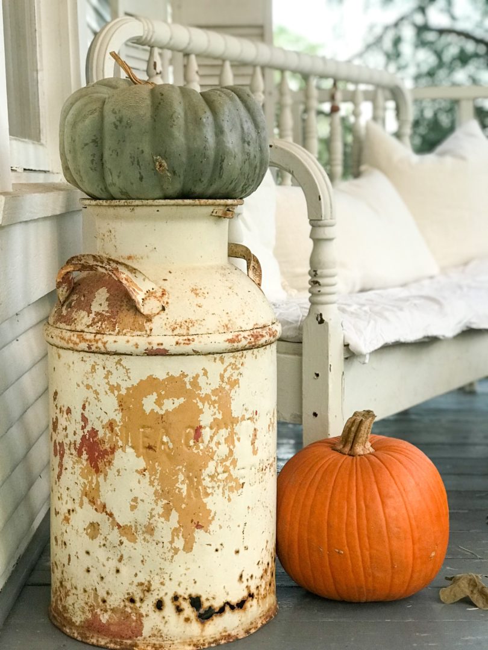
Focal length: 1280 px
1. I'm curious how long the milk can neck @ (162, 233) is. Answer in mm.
190 mm.
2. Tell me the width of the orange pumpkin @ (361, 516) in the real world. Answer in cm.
27.4 cm.
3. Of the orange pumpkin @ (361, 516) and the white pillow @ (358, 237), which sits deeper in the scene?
The white pillow.
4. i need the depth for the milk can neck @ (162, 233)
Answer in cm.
186.3 cm.
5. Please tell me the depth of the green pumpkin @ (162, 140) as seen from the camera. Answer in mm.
1802 mm.
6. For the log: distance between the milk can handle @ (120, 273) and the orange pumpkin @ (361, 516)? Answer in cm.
53.5 cm.
